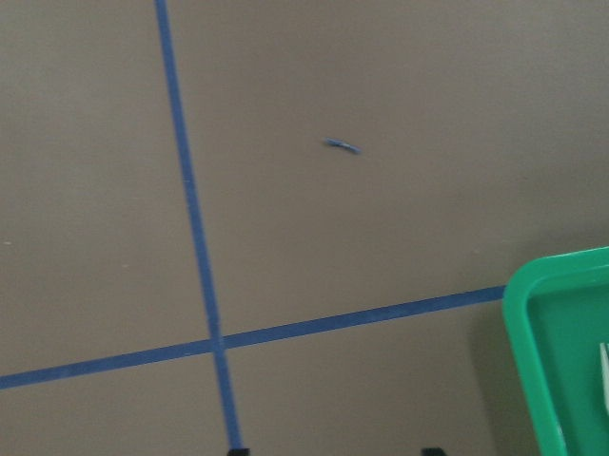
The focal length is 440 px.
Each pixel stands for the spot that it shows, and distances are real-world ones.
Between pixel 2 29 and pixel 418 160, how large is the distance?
1.284 ft

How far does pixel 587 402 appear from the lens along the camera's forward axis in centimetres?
30.4

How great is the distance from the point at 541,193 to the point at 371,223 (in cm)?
13.0

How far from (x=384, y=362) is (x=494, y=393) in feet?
0.259

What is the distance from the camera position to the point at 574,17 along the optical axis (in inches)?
13.89

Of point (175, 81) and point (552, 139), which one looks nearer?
point (552, 139)

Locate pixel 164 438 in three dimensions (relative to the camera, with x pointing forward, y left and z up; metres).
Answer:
(0.330, 0.105, -0.156)

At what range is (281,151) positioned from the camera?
358mm

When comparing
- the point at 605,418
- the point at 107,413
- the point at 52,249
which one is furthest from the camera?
the point at 52,249

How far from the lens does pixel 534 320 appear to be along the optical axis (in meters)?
0.315

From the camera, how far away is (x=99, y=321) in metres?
0.349

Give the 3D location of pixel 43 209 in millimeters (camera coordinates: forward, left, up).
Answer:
(369, 219, 17)

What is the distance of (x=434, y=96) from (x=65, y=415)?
1.255ft

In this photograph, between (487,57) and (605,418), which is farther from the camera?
(487,57)

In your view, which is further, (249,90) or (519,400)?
(249,90)

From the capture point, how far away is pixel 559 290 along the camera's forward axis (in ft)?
1.037

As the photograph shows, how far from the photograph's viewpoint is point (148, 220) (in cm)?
35.9

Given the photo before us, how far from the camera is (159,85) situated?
377mm

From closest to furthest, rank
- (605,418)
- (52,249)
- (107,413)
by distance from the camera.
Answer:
(605,418) < (107,413) < (52,249)

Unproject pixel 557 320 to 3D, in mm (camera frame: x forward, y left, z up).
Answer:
(315, -180, -65)

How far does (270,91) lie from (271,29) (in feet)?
0.184

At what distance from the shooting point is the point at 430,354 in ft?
1.056

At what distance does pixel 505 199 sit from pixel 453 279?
0.073 m
